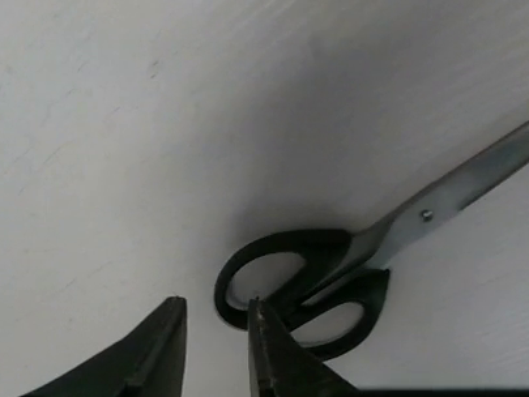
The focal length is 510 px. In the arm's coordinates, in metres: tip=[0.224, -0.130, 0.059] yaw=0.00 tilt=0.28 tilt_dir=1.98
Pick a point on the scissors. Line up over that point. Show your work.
Scissors: at (344, 270)
Going straight down, the gripper lands at: (236, 219)
Error right in the image ~ 0.041 m
Error up in the image ~ -0.017 m
Image right, in the arm's axes = (cos(yaw), sin(yaw)) = (cos(0.00), sin(0.00)) = (1.000, 0.000)
Image up, in the arm's axes = (-sin(yaw), cos(yaw)) = (0.000, 1.000)
Move = error right * image right + error up * image up = 0.041 * (1.000, 0.000) + (-0.017) * (0.000, 1.000) = (0.041, -0.017) m
New position = tip + move = (0.224, -0.130) + (0.041, -0.017) = (0.265, -0.147) m
Distance to move = sqrt(0.041**2 + (-0.017)**2) = 0.044 m
Lined up already (within 0.02 m)? 0.044 >= 0.02, so no
